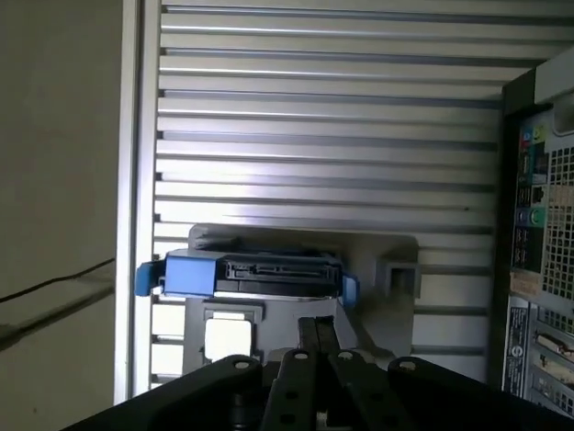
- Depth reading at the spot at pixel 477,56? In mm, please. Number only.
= 338
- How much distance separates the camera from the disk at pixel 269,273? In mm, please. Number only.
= 194
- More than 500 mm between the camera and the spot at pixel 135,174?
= no
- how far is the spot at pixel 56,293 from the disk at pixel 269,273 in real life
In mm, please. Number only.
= 1267
